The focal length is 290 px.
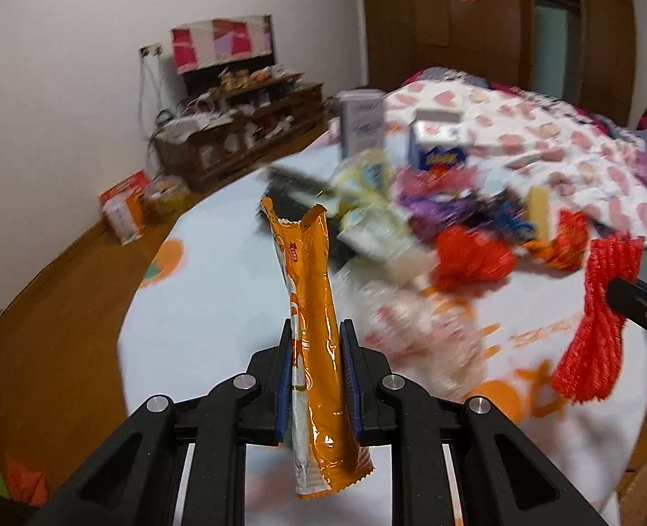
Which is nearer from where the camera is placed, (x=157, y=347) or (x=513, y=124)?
(x=157, y=347)

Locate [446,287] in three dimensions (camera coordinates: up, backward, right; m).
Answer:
(-0.023, -0.247, 0.114)

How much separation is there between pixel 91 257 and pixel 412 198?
184.0 cm

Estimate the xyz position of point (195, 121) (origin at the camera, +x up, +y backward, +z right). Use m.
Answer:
(0.813, -1.382, -0.735)

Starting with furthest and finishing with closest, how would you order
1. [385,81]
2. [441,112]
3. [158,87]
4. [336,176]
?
[385,81] → [158,87] → [441,112] → [336,176]

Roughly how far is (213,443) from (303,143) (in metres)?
2.34

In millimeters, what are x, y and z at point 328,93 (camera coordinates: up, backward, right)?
(2075, -3075, 69)

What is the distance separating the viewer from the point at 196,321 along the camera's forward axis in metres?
0.23

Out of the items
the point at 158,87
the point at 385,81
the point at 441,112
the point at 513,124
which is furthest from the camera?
the point at 385,81

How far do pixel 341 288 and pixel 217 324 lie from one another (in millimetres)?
113

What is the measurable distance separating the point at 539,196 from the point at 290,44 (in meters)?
2.94

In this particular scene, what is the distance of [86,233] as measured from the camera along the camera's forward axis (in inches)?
54.59

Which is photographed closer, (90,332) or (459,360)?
(459,360)

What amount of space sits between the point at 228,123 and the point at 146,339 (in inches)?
68.80

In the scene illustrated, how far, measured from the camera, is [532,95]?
137.2 centimetres

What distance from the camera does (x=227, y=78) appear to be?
1566 mm

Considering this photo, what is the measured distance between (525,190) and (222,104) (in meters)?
1.79

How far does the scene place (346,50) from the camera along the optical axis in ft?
9.95

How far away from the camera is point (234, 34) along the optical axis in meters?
1.56

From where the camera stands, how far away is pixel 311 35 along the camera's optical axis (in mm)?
2406

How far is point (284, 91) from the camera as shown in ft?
6.67

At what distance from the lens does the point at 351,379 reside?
79 millimetres

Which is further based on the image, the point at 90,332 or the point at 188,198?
the point at 188,198
